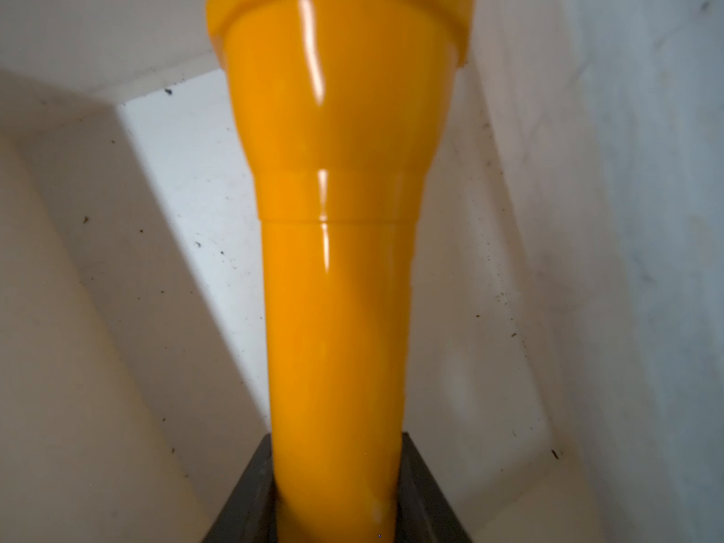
The distance separating the microphone at 336,282 and pixel 507,525 is roughly 18.0 cm.
Measured from the camera, the microphone at 336,282 is 5.8 cm away.
The camera's distance to pixel 208,326 comes out to 12.0 cm.
In the depth comparison of pixel 507,525 and pixel 321,88, the closer one is pixel 321,88.
Of pixel 263,516 and pixel 173,139, the more distant from the viewpoint is pixel 173,139.
How much farther pixel 113,283 is than pixel 280,319 from the camera: 4.5 cm.
The Euclidean distance from pixel 263,516 to pixel 208,326 measures 7.2 cm.
